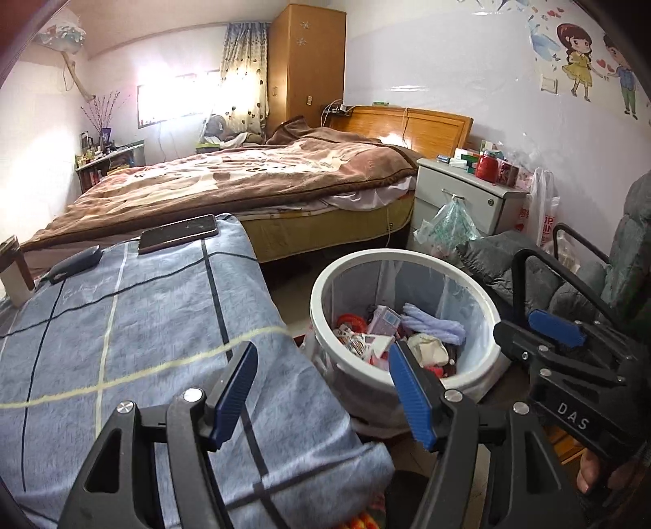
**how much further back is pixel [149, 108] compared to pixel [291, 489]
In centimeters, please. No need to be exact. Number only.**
157

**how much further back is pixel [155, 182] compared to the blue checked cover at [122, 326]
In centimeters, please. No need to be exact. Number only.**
79

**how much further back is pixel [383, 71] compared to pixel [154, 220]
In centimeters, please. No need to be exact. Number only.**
72

